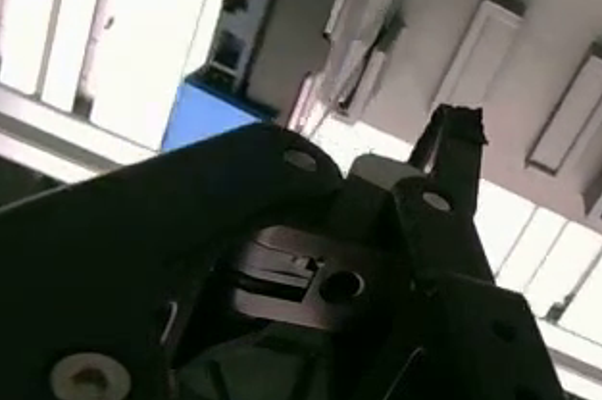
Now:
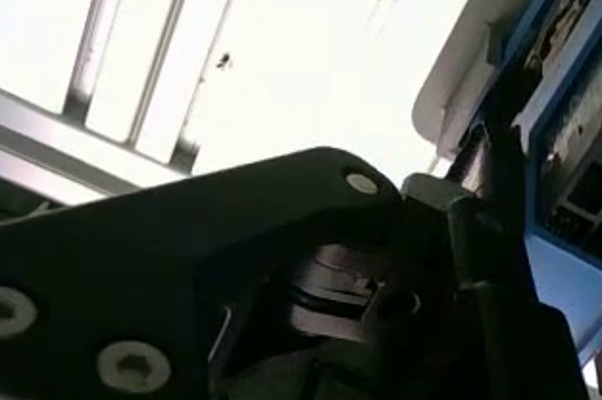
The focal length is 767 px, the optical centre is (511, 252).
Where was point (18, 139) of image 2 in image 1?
out of view
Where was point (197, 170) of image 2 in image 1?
[95, 119]
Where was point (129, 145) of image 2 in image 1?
[36, 97]
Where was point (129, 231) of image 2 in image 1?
on the gripper
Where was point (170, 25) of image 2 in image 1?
out of view
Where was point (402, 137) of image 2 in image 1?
hidden
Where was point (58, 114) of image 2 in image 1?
out of view
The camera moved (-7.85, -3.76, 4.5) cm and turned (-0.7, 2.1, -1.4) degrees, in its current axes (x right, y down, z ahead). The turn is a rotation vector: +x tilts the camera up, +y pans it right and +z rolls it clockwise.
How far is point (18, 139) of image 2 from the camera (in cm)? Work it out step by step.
Same point in image 1: out of view, so can't triangulate
Depth ≈ 28.0 cm
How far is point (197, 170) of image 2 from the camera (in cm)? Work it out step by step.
Same point in image 1: (95, 119)
Lens distortion: small
With the camera's turn undone = (95, 119) rotated by (0.7, -2.1, 1.4) degrees = (60, 96)
Disparity in x = 60 - 197 = -137 px
Pixels from centre = 60 - 511 = -451 px
Depth = (focal length * move right - pixels from centre * move ahead) / disparity = (767 * (-7.85) - (-451) * 4.5) / (-137) = (-6020.95 - (-2029.5)) / (-137) = -3991.45 / (-137) = 29.1 cm
